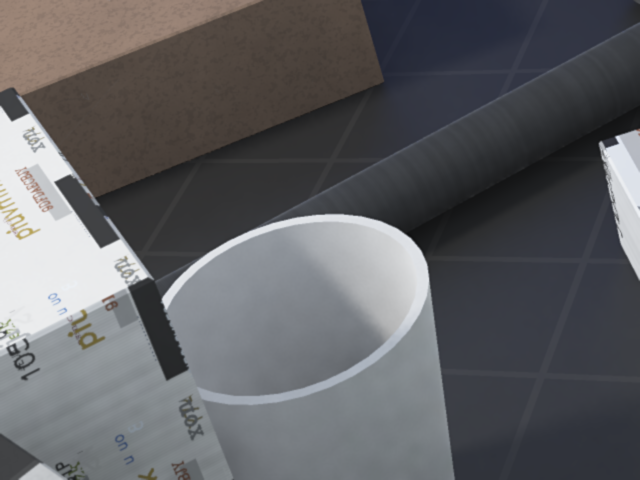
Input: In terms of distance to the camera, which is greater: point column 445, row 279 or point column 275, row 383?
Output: point column 445, row 279
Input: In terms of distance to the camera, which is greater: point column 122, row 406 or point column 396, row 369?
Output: point column 396, row 369
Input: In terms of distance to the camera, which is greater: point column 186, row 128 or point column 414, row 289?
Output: point column 186, row 128
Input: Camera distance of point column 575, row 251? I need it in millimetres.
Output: 629
